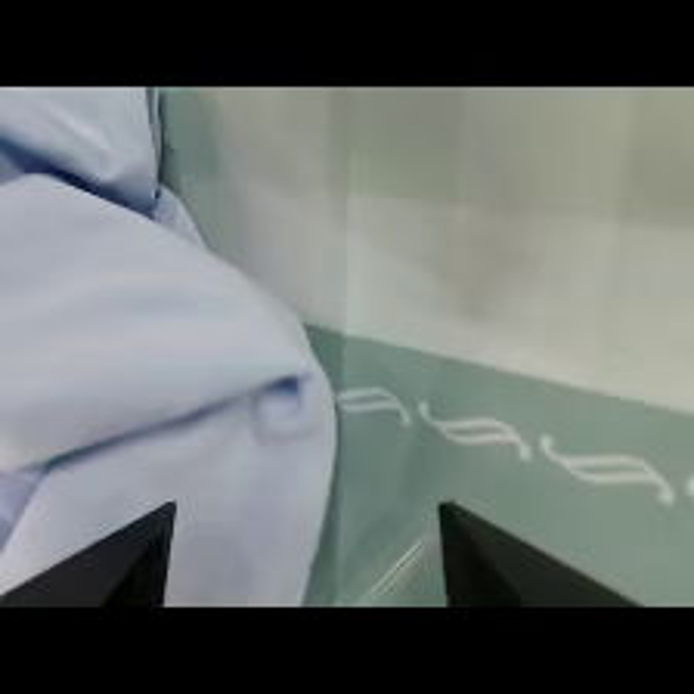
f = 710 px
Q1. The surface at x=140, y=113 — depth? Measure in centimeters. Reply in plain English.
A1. The distance from the camera to the surface at x=140, y=113 is 23.7 centimeters.

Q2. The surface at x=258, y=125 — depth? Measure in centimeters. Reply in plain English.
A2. The distance from the camera to the surface at x=258, y=125 is 22.4 centimeters.

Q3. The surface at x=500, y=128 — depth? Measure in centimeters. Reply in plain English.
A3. The distance from the camera to the surface at x=500, y=128 is 18.4 centimeters.

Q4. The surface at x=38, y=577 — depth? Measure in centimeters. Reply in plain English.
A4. The distance from the camera to the surface at x=38, y=577 is 14.2 centimeters.

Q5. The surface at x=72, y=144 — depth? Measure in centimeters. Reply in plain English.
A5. The distance from the camera to the surface at x=72, y=144 is 23.2 centimeters.

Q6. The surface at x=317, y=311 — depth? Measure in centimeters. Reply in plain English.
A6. The distance from the camera to the surface at x=317, y=311 is 23.3 centimeters.

